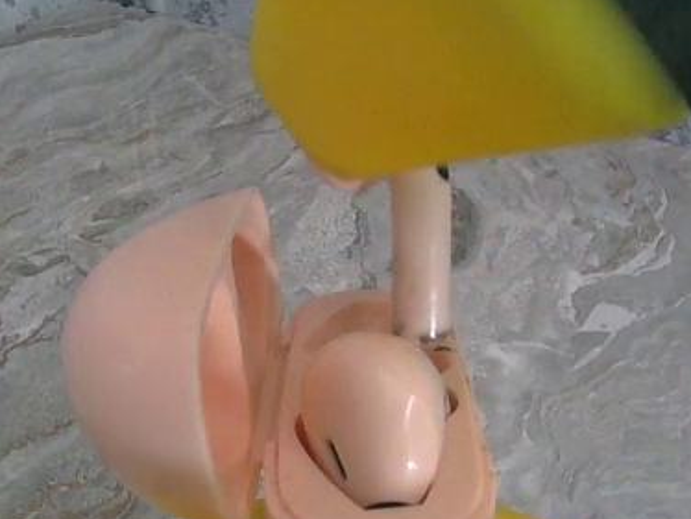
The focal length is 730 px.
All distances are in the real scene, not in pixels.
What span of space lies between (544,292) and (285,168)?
0.603 feet

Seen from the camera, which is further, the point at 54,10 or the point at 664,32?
the point at 54,10

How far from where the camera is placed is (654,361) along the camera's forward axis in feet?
1.174

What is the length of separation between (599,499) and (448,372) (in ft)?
0.823

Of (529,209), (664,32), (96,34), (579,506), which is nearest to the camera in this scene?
(664,32)

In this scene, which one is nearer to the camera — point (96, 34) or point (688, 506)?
point (688, 506)

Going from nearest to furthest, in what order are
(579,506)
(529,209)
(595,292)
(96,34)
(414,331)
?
(414,331) < (579,506) < (595,292) < (529,209) < (96,34)

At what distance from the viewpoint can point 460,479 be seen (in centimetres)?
6.0

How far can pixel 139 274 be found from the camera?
62 mm

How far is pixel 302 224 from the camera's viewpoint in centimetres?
42.6

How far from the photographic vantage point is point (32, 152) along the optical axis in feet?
1.527

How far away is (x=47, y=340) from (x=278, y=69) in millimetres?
309

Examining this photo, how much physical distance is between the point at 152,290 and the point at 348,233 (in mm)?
363

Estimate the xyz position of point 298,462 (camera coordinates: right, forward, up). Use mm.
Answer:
(-4, 61, -17)

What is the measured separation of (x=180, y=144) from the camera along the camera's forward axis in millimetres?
486

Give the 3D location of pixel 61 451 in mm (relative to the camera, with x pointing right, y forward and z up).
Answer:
(-114, 292, -78)

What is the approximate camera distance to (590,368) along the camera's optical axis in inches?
13.82

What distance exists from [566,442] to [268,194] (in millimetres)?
230

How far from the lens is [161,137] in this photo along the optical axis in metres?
0.491

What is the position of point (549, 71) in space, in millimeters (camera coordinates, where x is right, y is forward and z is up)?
(13, 45, 12)

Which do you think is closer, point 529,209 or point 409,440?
point 409,440

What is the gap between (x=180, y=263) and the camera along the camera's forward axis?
64 millimetres
